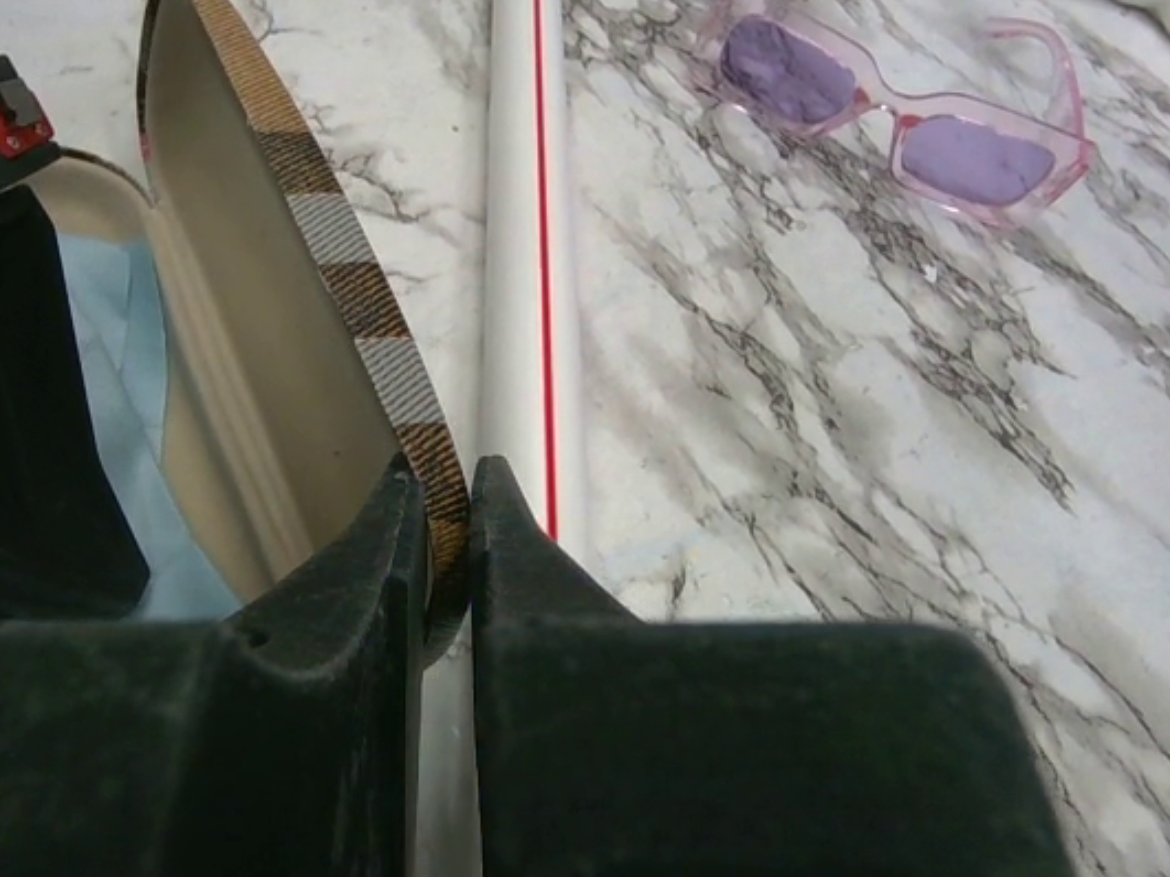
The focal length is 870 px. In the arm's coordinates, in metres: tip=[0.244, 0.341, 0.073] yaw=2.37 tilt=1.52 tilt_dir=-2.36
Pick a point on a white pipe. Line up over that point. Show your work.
White pipe: at (529, 402)
Where the gripper would land: (406, 607)
Gap right in the picture ≈ 0.022 m
Gap up in the picture ≈ 0.041 m
Picture right, in the arm's axes = (cos(yaw), sin(yaw)) = (cos(2.37), sin(2.37)) = (-0.717, 0.697)
Picture up, in the arm's axes = (-sin(yaw), cos(yaw)) = (-0.697, -0.717)
Move = gap right × picture right + gap up × picture up = 0.022 × (-0.717, 0.697) + 0.041 × (-0.697, -0.717) = (-0.044, -0.014) m
Target = tip + move = (0.244, 0.341) + (-0.044, -0.014) = (0.200, 0.327) m
Distance to move = √((-0.044)² + (-0.014)²) = 0.046 m
Already lined up (within 0.02 m)? 0.046 ≥ 0.02, so no
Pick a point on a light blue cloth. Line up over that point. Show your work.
Light blue cloth: at (115, 291)
Where the gripper would land: (406, 607)
Gap right in the picture ≈ -0.076 m
Gap up in the picture ≈ 0.064 m
Picture right, in the arm's axes = (cos(yaw), sin(yaw)) = (cos(2.37), sin(2.37)) = (-0.717, 0.697)
Picture up, in the arm's axes = (-sin(yaw), cos(yaw)) = (-0.697, -0.717)
Move = gap right × picture right + gap up × picture up = -0.076 × (-0.717, 0.697) + 0.064 × (-0.697, -0.717) = (0.010, -0.099) m
Target = tip + move = (0.244, 0.341) + (0.010, -0.099) = (0.254, 0.242) m
Distance to move = √(0.010² + (-0.099)²) = 0.100 m
Already lined up (within 0.02 m)? 0.100 ≥ 0.02, so no
